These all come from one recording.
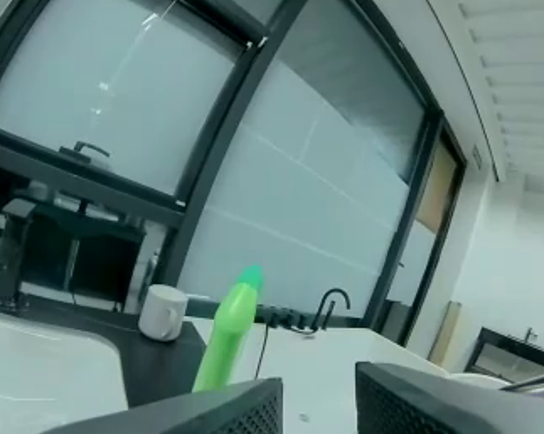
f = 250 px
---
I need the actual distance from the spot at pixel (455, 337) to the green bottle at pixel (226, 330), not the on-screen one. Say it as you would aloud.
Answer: three hundred forty-eight centimetres
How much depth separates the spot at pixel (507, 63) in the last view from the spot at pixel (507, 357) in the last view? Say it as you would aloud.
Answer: fifty-five centimetres
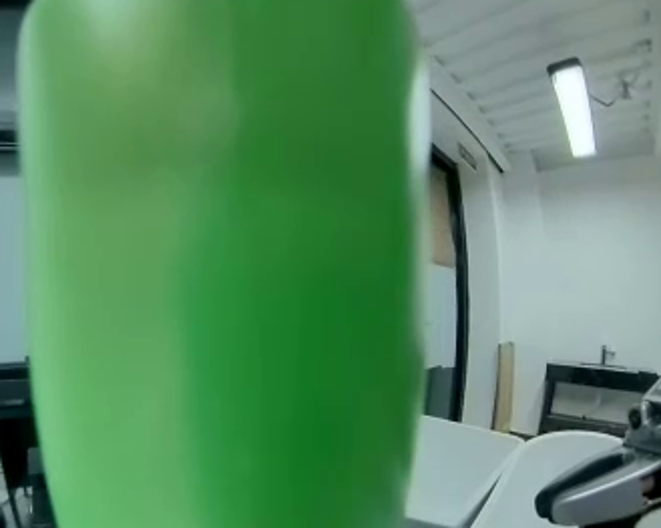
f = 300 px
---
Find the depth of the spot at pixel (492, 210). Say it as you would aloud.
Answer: two hundred eighty-four centimetres
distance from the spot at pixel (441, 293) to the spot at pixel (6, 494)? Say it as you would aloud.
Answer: three hundred forty-three centimetres
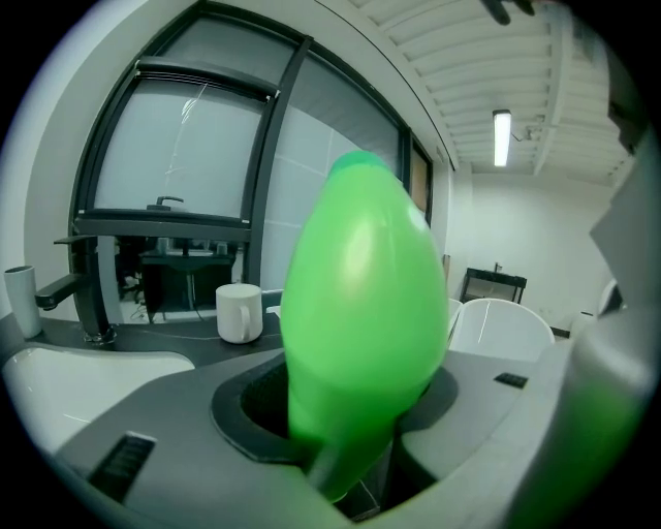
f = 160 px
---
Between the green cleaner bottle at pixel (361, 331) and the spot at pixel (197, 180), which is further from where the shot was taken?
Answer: the spot at pixel (197, 180)
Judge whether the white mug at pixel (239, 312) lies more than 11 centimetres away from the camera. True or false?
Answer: true
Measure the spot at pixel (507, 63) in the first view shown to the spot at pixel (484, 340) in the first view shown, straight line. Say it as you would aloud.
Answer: two hundred seventy-five centimetres
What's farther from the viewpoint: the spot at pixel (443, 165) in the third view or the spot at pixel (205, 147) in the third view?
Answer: the spot at pixel (443, 165) in the third view
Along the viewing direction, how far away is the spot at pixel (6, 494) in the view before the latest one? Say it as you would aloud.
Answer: seventy-two centimetres
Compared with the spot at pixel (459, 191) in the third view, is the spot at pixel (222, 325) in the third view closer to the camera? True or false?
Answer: true
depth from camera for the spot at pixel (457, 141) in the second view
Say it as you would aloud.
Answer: two hundred seventy-two centimetres
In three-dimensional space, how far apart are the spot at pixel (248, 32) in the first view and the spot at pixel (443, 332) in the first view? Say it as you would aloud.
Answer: three hundred six centimetres
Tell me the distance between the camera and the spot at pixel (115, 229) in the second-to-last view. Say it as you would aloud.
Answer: three centimetres
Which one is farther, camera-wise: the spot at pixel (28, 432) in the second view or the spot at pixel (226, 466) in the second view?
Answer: the spot at pixel (28, 432) in the second view
